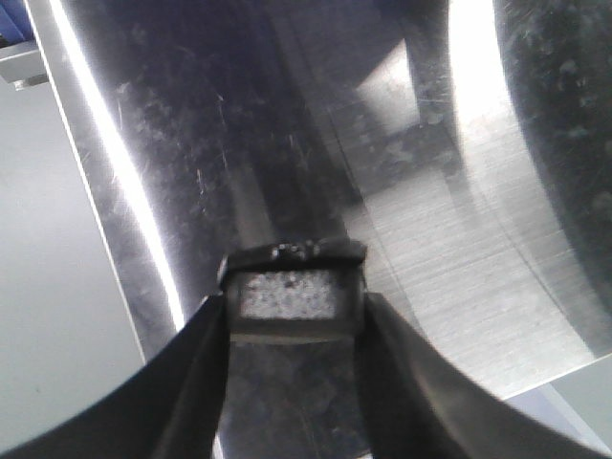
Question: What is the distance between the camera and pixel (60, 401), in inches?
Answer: 38.8 inches

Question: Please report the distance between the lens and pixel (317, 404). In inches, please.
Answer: 11.1 inches

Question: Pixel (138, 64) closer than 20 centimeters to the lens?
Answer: No

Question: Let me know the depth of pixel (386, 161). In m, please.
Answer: 0.302 meters

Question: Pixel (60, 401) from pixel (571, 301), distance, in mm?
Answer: 1006 millimeters

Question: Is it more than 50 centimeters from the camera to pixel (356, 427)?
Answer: No

